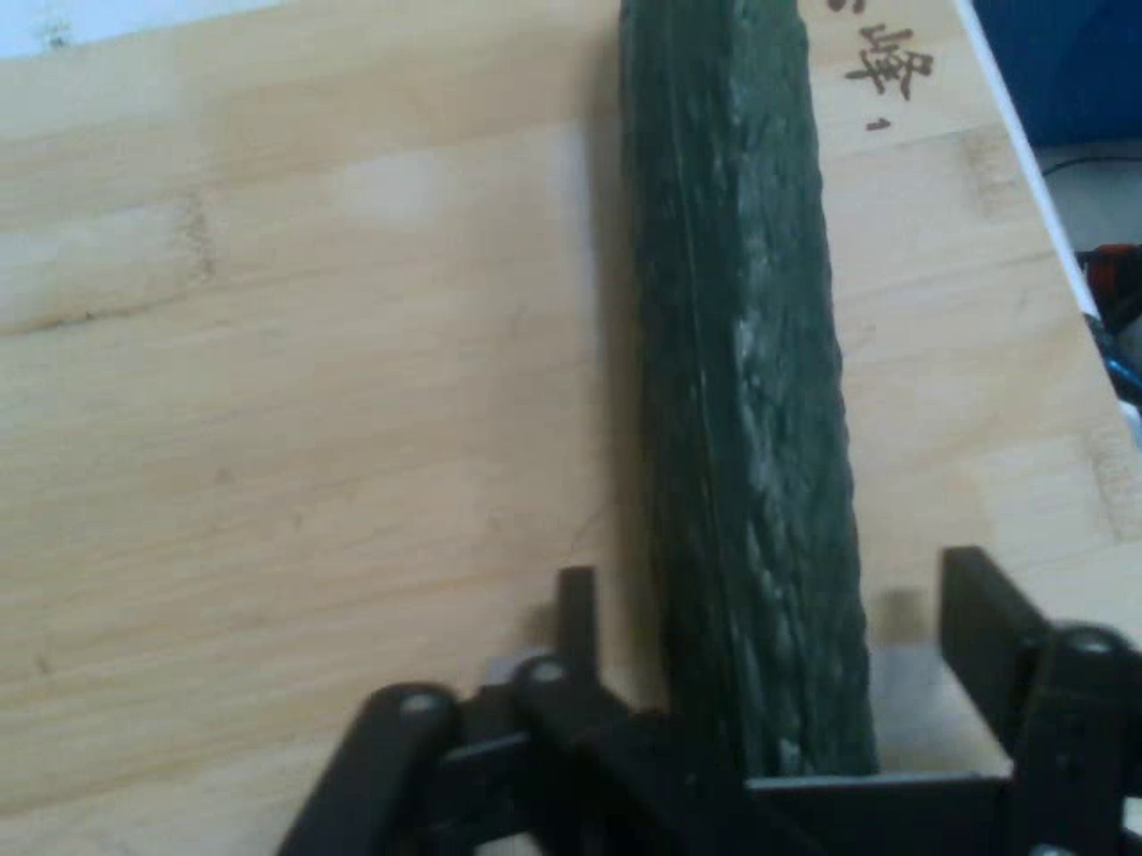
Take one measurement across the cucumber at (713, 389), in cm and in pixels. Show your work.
Actual size: about 3.6 cm
Edges: (643, 396), (839, 378)
Size in pixels = sqrt((839 - 643)^2 + (396 - 378)^2) = 197 px
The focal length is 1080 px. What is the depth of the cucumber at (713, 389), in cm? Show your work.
Distance from the camera = focal length * actual size / size in pixels = 1080 * 3.6 / 197 = 19.7 cm
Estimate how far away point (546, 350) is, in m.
0.233
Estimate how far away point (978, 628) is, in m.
0.166
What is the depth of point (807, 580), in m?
0.185
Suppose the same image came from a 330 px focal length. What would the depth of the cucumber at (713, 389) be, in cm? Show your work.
Distance from the camera = focal length * actual size / size in pixels = 330 * 3.6 / 197 = 6.0 cm
